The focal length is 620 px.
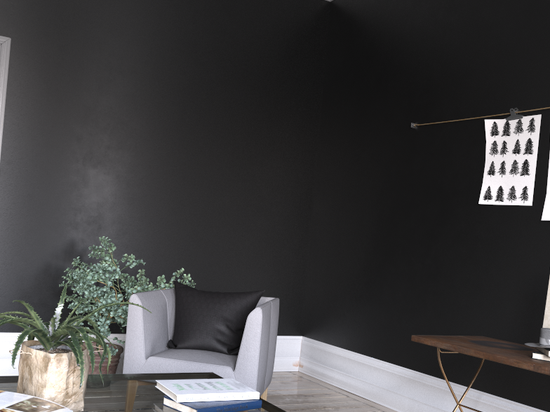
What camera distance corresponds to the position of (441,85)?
4646 millimetres

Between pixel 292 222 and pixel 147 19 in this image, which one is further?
pixel 292 222

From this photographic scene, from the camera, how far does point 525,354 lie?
10.1 ft

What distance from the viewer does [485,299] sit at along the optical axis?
4.07m

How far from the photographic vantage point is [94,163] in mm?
4923

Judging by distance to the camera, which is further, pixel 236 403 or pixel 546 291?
pixel 546 291

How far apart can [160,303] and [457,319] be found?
6.58 ft

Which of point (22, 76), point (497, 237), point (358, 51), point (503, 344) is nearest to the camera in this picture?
point (503, 344)

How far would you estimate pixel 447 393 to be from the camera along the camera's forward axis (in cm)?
421

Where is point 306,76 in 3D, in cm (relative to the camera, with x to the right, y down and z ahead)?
(30, -122, 594)

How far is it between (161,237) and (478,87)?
106 inches

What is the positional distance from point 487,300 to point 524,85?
1.37 m

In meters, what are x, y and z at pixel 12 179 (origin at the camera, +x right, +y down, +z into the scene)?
(-1.97, -0.20, 4.61)

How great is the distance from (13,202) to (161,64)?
166 centimetres

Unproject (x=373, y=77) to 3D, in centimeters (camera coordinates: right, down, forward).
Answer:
(83, -108, 536)

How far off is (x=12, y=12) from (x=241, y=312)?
2867 mm

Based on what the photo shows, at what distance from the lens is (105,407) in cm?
195

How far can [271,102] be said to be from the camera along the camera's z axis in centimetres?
574

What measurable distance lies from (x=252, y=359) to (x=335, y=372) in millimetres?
2114

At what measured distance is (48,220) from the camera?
473 centimetres

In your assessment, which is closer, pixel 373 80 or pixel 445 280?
pixel 445 280

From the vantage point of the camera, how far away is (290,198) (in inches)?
229

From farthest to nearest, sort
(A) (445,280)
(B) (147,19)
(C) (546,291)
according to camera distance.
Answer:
1. (B) (147,19)
2. (A) (445,280)
3. (C) (546,291)
